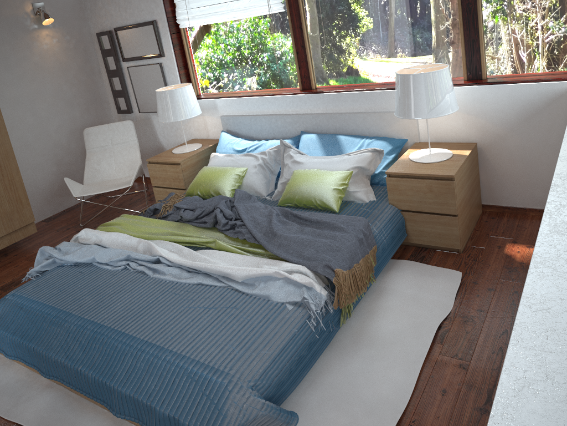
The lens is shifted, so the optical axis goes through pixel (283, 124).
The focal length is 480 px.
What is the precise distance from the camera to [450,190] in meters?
2.86

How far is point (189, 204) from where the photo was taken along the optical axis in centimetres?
330

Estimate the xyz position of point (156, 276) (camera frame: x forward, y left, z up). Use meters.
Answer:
(2.67, 0.70, -0.83)

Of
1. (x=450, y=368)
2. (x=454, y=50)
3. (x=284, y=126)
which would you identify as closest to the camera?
(x=450, y=368)

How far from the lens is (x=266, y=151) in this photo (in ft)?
12.5

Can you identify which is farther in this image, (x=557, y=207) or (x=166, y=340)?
(x=166, y=340)

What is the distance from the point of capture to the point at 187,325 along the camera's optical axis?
2214mm

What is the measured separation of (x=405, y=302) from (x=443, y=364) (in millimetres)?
459

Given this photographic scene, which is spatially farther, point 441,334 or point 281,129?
point 281,129

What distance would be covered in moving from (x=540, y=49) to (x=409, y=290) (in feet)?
5.70

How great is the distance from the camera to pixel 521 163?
10.5 ft

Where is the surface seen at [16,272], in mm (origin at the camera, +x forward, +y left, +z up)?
(3760, 2079, -1141)

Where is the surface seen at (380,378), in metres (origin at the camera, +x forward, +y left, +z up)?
(2.08, -0.42, -1.09)

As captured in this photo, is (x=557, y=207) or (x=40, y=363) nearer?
(x=557, y=207)

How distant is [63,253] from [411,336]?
2133 millimetres

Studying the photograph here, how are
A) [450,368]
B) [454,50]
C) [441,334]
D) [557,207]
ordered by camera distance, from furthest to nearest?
[454,50], [441,334], [450,368], [557,207]

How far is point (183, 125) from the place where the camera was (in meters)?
4.90

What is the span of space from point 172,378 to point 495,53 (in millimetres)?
2720

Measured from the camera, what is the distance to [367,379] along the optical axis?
6.86 feet

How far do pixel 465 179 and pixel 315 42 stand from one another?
1627 millimetres

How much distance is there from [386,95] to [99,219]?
291 centimetres

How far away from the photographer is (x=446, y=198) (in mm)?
2892

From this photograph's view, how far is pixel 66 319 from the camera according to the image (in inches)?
96.3
